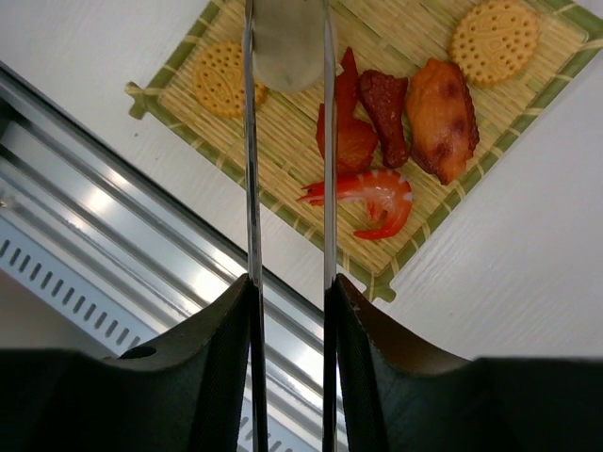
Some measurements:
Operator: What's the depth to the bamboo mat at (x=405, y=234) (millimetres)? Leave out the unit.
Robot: 250
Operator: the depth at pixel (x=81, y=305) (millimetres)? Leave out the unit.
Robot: 299
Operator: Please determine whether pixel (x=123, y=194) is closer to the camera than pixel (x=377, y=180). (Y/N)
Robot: N
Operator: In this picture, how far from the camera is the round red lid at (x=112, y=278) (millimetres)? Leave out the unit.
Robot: not in view
